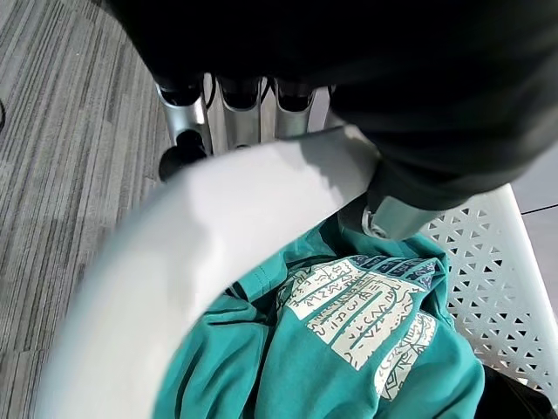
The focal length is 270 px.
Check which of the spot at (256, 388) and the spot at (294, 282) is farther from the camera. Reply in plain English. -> The spot at (294, 282), it's more distant.
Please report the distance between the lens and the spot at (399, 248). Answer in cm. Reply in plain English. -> That's 22.8 cm.
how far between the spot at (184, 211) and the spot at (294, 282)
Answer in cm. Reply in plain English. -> About 13.9 cm, straight-line.
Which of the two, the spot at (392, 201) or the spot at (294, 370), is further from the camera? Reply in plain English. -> Probably the spot at (294, 370).
